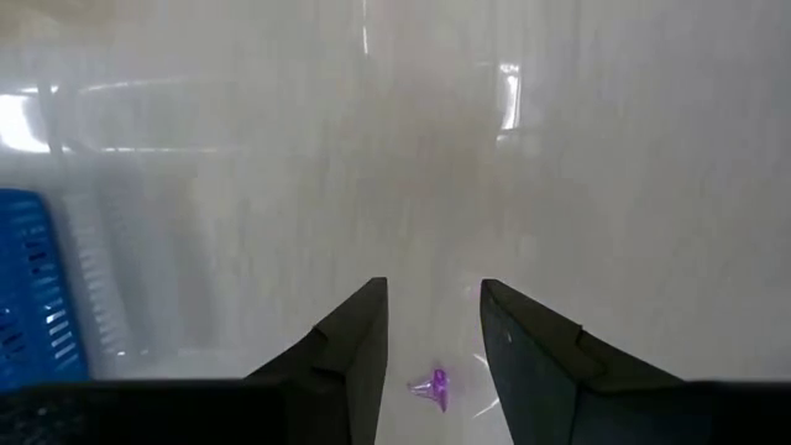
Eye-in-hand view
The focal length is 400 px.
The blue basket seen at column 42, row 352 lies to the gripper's left.
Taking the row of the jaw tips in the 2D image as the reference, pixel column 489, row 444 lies below it.
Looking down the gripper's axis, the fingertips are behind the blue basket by 0.086 metres.
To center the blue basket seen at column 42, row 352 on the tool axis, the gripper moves 0.209 metres to the left and 0.086 metres down.
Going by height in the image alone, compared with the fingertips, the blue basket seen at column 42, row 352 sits lower.
